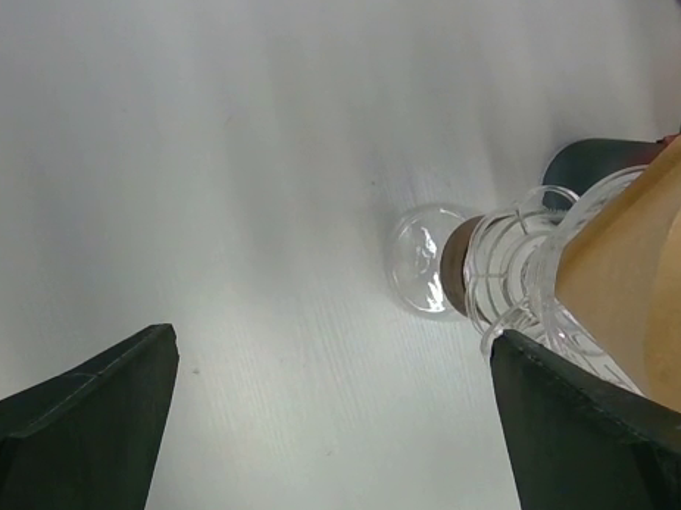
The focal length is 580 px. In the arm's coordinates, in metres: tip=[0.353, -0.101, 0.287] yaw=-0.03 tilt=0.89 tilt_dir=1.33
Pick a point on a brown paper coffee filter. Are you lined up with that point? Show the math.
Brown paper coffee filter: at (674, 278)
Going straight down, the gripper lands at: (239, 294)
Offset right in the image ≈ 0.133 m
Offset up in the image ≈ 0.016 m
Image right, in the arm's axes = (cos(yaw), sin(yaw)) = (cos(-0.03), sin(-0.03)) = (1.000, -0.030)
Image up, in the arm's axes = (-sin(yaw), cos(yaw)) = (0.030, 1.000)
Move = offset right × image right + offset up × image up = 0.133 × (1.000, -0.030) + 0.016 × (0.030, 1.000) = (0.133, 0.012) m
Target = tip + move = (0.353, -0.101) + (0.133, 0.012) = (0.486, -0.089) m
Distance to move = √(0.133² + 0.012²) = 0.134 m
Lined up (within 0.02 m)? 0.134 ≥ 0.02, so no
